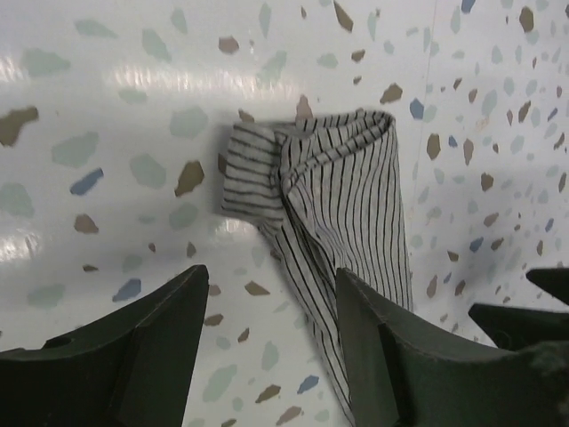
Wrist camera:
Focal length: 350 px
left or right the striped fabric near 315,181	right
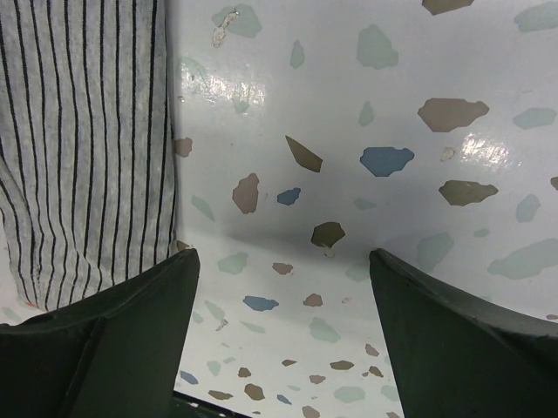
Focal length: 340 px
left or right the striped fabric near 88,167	left
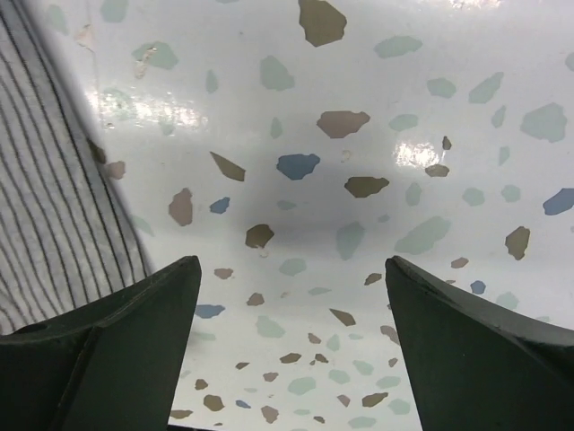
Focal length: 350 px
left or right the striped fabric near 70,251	left
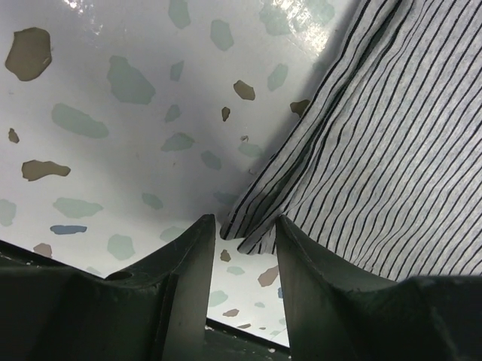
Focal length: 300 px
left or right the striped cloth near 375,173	right
